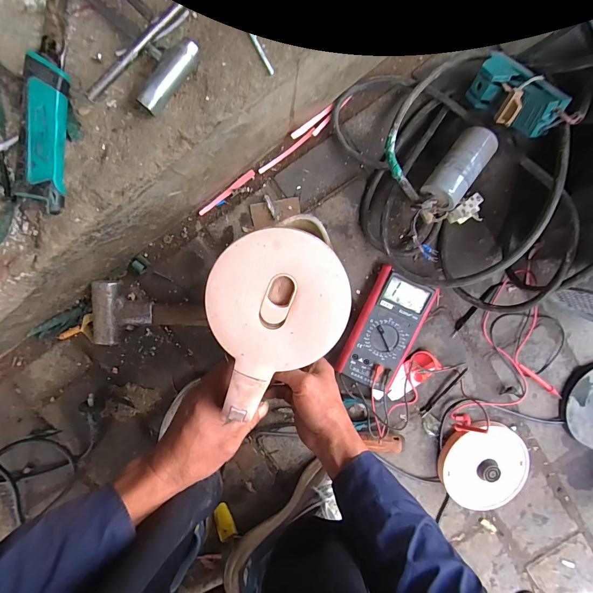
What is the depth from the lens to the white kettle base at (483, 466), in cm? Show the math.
Edges: (437, 466), (530, 466)
True size across the line of sight ~ 14.9 cm
Size in the image = 530 - 437 = 93 px
Focal length ~ 340 px
Distance = focal length * true size / size in the image = 340 * 14.9 / 93 = 54.5 cm
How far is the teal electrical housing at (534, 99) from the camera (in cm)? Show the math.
Edges: (477, 72), (558, 123)
True size across the line of sight ~ 11.7 cm
Size in the image = sqrt((558 - 477)**2 + (123 - 72)**2) = 96 px
Distance = focal length * true size / size in the image = 340 * 11.7 / 96 = 41.4 cm
